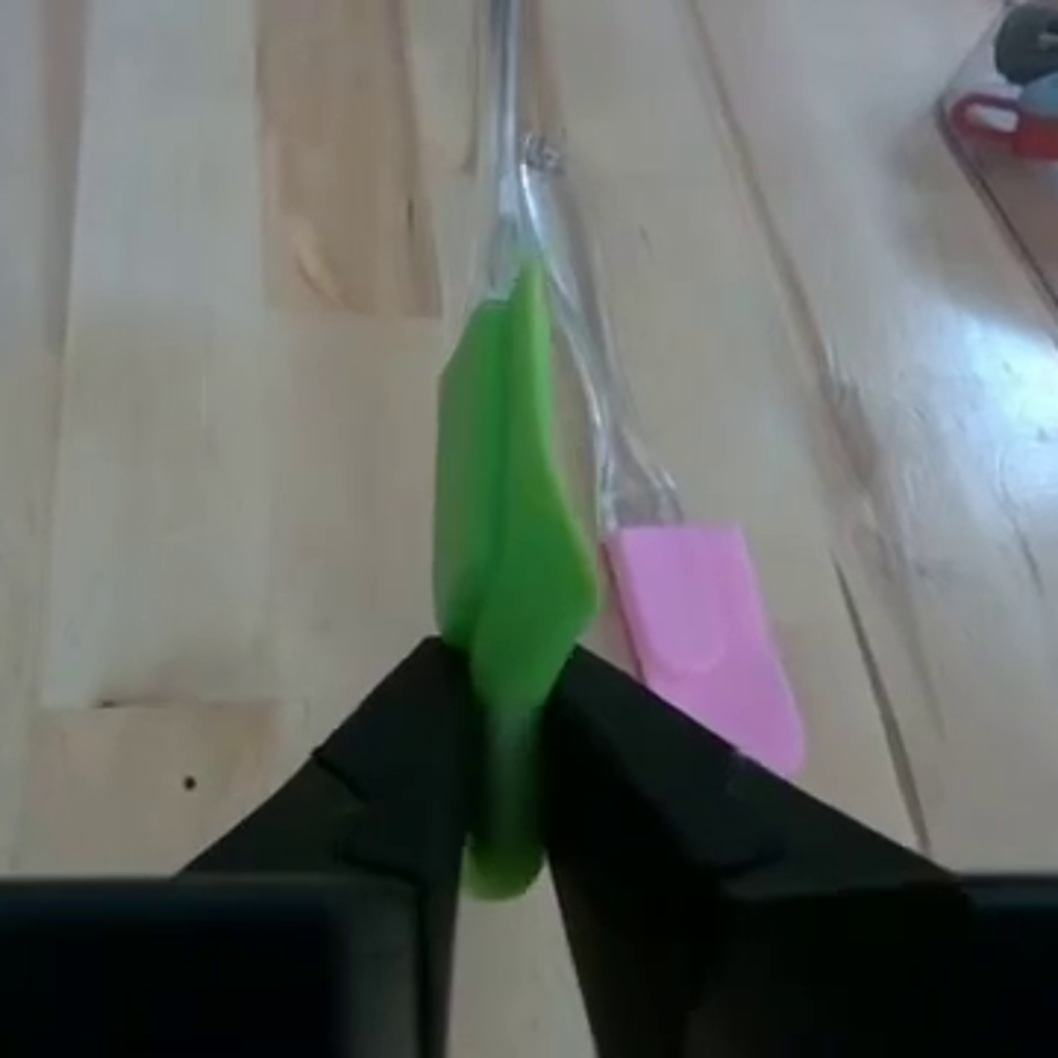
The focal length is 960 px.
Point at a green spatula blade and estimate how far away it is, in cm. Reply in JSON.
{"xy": [512, 556], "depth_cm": 9.1}
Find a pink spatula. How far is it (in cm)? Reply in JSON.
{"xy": [683, 562], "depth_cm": 21.2}
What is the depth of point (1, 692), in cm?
17.6
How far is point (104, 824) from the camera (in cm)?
17.0
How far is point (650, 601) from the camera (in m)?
0.205
